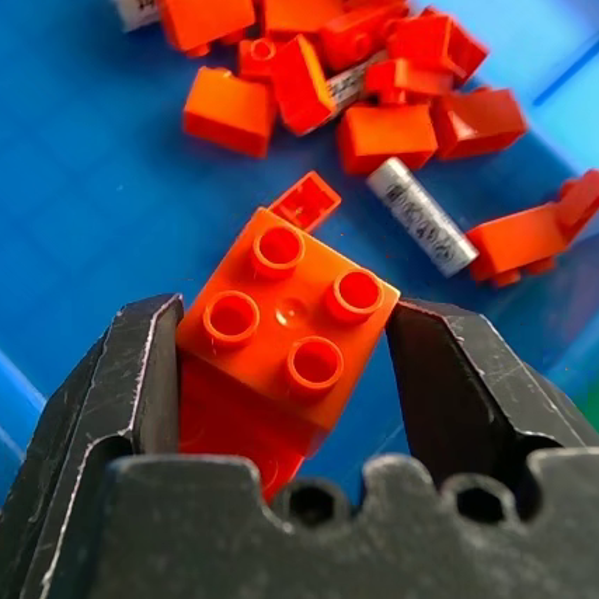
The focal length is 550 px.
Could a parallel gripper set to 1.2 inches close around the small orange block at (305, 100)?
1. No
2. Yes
2

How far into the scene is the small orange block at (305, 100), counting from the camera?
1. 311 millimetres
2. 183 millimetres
2

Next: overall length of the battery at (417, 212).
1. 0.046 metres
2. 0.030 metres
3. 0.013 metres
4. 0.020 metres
1

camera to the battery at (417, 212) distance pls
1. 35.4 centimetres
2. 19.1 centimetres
2

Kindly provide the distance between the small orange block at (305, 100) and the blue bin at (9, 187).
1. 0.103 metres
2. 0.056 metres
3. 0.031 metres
1

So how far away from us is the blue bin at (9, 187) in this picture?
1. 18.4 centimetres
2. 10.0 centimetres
1

